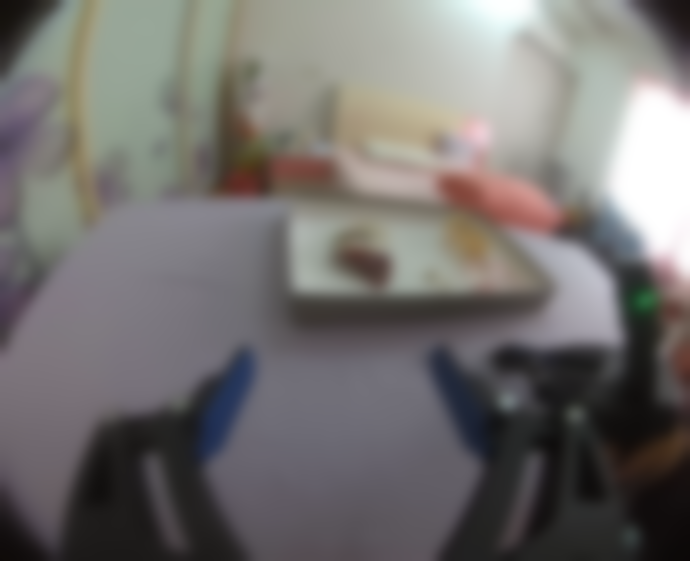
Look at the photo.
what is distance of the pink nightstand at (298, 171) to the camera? 180 centimeters
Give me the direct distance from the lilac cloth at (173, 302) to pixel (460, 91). 266 centimeters
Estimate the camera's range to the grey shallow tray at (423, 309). 22 centimeters
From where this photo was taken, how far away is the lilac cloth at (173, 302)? 21 centimeters
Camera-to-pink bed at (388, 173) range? 164 centimeters
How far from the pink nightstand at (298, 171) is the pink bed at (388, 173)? 66 centimeters
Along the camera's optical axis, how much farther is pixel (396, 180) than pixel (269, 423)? 141 centimeters
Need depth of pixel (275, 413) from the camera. 15 centimeters
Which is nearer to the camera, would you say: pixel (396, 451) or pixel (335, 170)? pixel (396, 451)
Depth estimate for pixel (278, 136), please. 187 centimeters
